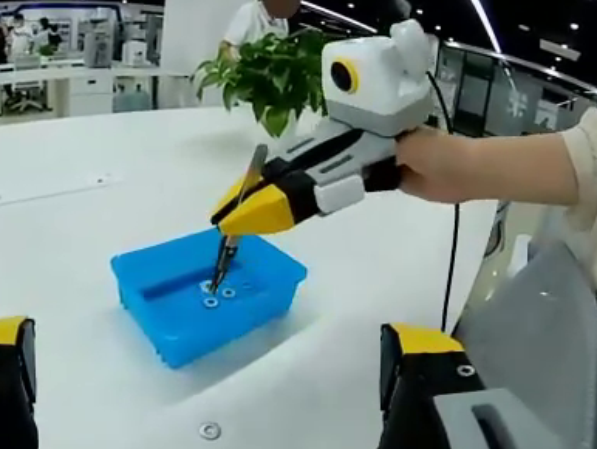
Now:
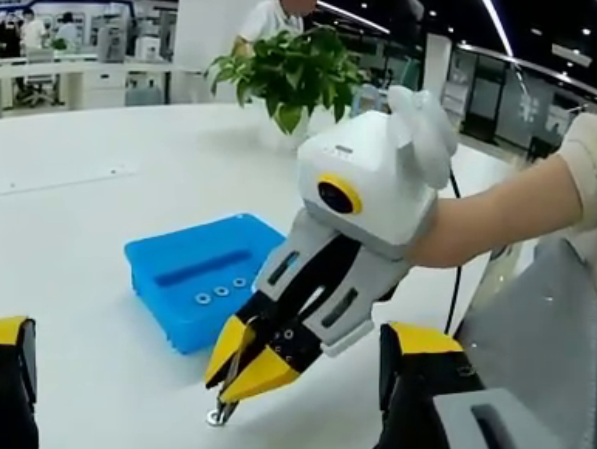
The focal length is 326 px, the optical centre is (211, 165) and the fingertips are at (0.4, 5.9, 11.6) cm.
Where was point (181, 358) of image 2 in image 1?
[172, 373]
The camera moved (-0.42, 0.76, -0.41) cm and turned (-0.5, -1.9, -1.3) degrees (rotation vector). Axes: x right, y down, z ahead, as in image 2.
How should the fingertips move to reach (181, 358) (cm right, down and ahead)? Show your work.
Match in image 1: (172, 373)
Lens distortion: too large to triangulate
Depth ≈ 24.8 cm
Right of the camera ≈ -2.6 cm
Down from the camera ≈ 16.8 cm
Offset = (right, down, depth) - fingertips = (-2.6, 16.8, 24.8) - (0.4, 5.9, 11.6) = (-3.0, 10.9, 13.2) cm
Between the fingers? no
